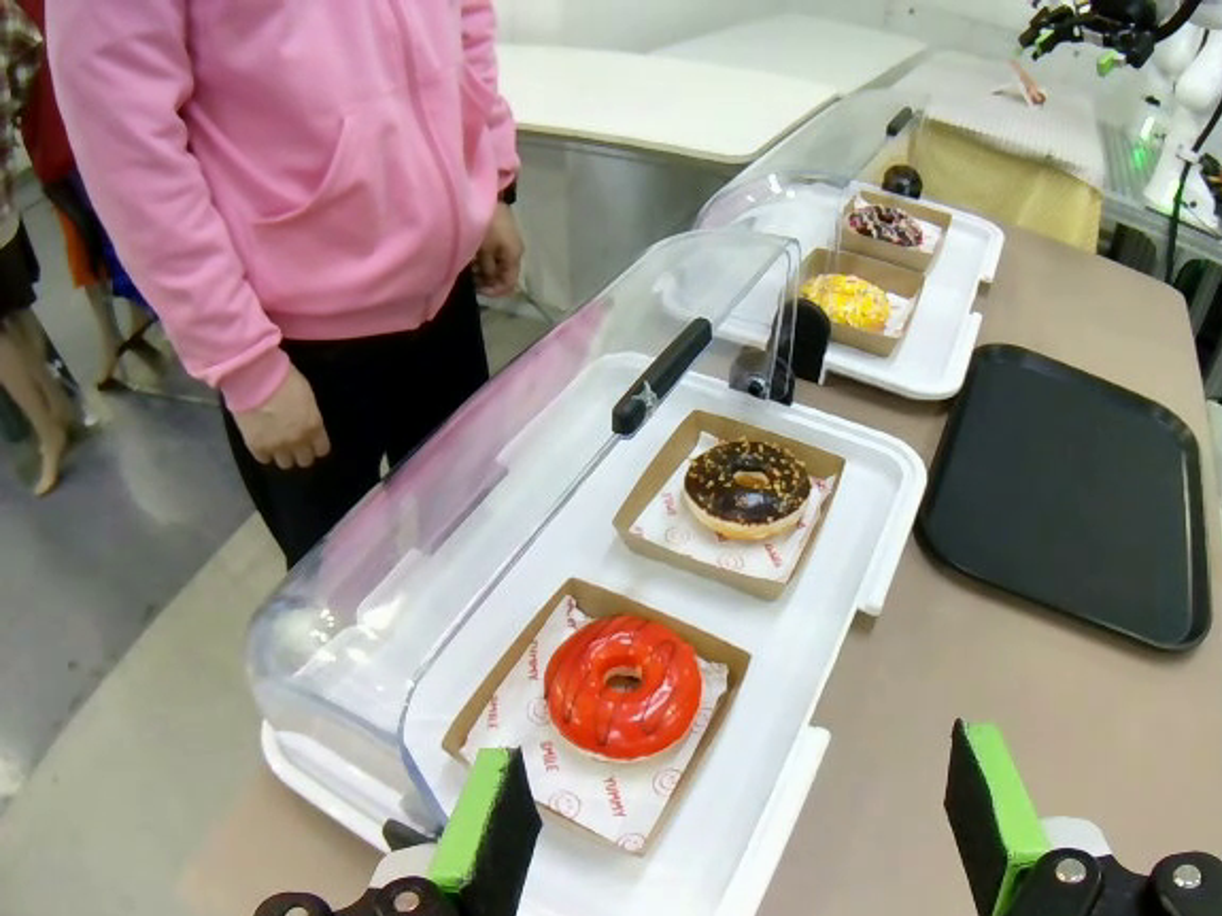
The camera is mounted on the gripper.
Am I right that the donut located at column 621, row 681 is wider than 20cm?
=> No
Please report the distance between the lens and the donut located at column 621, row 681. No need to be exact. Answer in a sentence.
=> In camera coordinates, the donut located at column 621, row 681 has a depth of 45cm.
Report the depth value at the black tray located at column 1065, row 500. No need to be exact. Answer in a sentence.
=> The black tray located at column 1065, row 500 sits 62cm from the camera.
